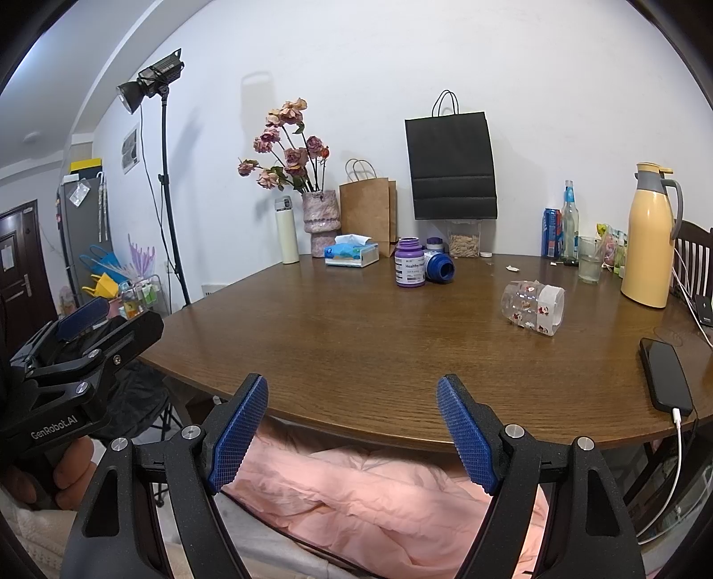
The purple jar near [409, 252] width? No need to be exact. 6 cm.
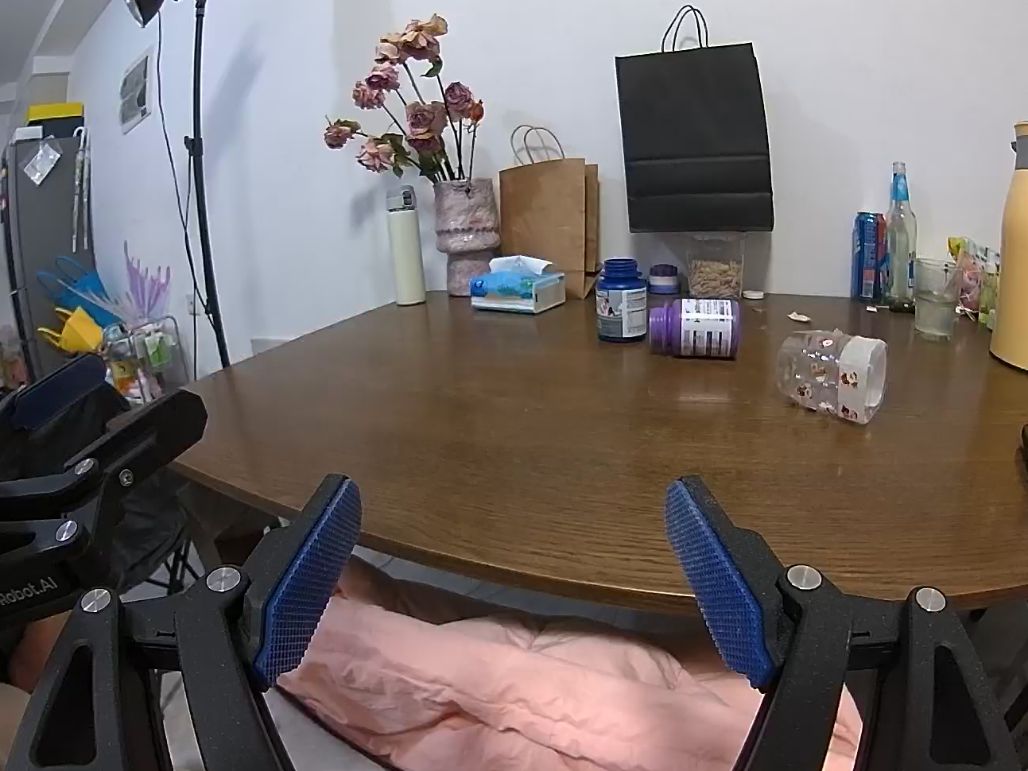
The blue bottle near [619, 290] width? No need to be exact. 6 cm.
